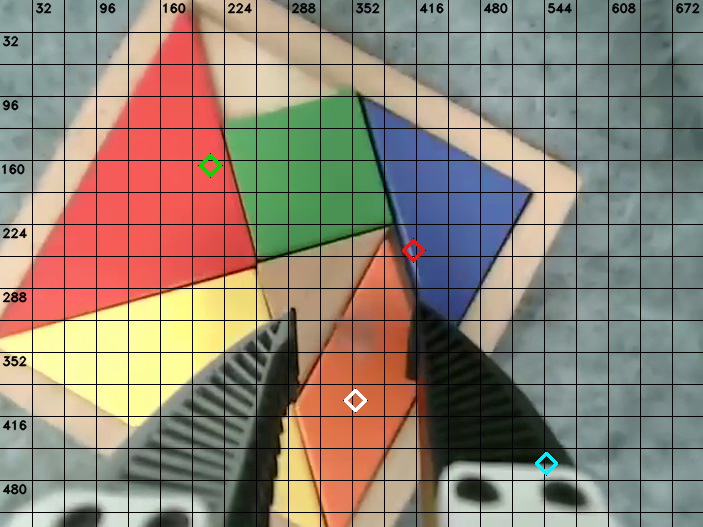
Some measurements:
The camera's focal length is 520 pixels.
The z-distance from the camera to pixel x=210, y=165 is 13.3 cm.
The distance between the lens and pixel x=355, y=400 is 12.7 cm.
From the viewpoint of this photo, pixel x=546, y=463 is 8.0 cm away.
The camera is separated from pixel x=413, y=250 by 13.1 cm.
